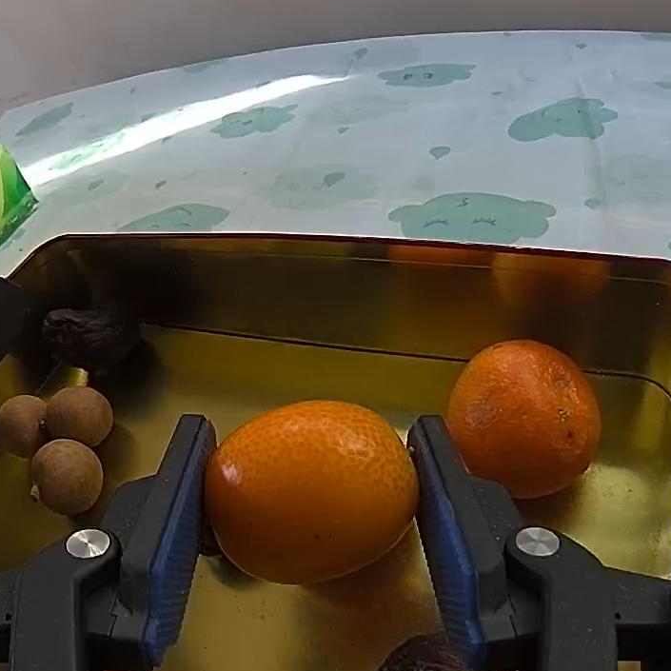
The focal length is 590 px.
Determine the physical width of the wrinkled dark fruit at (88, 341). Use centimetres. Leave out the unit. 2
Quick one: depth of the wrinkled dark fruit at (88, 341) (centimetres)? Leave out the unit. 21
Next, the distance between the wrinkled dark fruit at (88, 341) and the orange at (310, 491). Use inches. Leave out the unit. 6
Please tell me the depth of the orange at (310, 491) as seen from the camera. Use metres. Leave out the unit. 0.09
